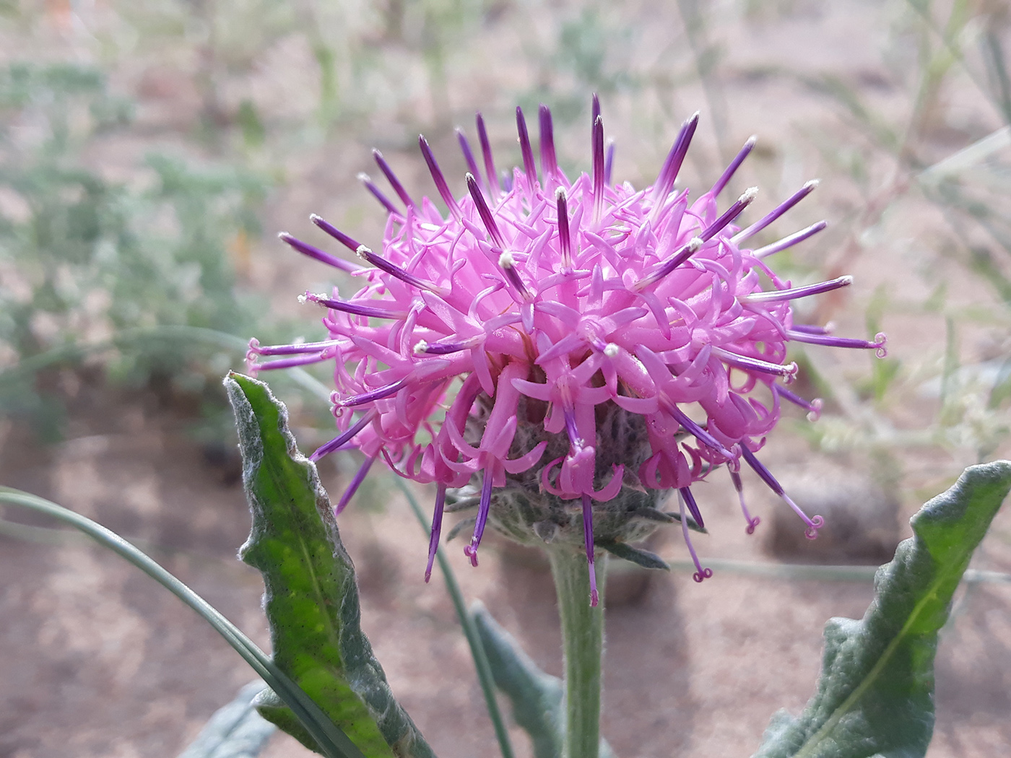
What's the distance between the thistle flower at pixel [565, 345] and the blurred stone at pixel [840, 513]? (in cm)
10.2

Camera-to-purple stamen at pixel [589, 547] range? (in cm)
8.4

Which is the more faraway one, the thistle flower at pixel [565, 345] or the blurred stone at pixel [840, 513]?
blurred stone

